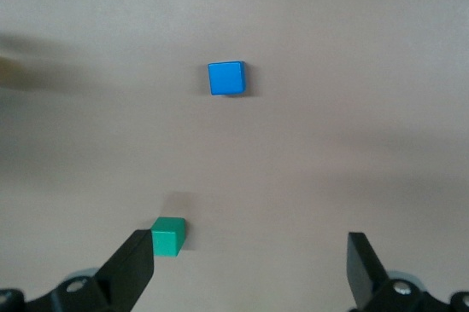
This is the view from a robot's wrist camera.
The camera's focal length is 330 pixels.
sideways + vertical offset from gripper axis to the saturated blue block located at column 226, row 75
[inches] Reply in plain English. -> The in-plane displacement from the gripper axis to the saturated blue block located at column 226, row 75 amounts to 2.4 in left and 3.4 in up.
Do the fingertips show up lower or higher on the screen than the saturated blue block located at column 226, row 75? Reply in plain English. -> The fingertips are lower in the shot.
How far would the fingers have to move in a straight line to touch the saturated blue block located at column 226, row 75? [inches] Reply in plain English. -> Distance from the claw tips to the saturated blue block located at column 226, row 75 is estimated at 14.7 in.
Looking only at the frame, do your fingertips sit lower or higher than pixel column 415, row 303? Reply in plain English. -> In the frame, the fingertips appear higher than pixel column 415, row 303.
